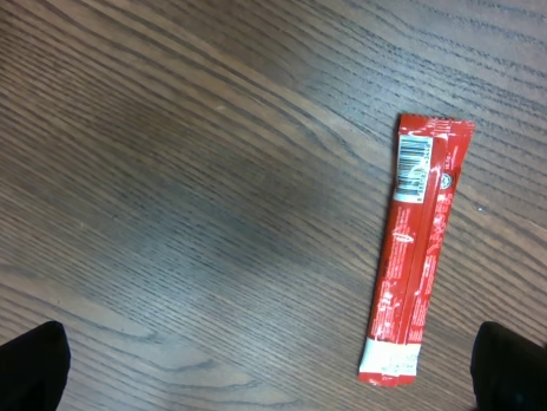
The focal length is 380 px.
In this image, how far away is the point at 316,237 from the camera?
0.211 m

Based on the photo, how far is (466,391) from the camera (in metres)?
0.239

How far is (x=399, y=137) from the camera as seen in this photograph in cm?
19.1

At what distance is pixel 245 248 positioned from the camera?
0.214 metres

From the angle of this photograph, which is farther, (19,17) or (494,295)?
(494,295)

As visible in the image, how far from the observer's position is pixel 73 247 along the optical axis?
21.7 centimetres

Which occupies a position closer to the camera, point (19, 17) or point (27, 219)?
point (19, 17)

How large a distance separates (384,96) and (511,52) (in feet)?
0.201

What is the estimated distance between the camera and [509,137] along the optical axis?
0.636 ft

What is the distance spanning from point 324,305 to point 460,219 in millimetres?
88

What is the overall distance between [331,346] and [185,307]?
91 mm

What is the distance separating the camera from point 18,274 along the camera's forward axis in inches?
8.81

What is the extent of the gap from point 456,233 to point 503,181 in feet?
0.116

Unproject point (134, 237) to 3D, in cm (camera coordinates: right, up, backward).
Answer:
(-7.8, -1.8, -21.4)

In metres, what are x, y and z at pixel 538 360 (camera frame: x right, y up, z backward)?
(0.050, -0.029, -0.073)

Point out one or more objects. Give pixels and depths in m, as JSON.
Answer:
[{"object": "slim red stick sachet", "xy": [416, 266], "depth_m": 0.207}]

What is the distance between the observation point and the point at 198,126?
19.5 cm
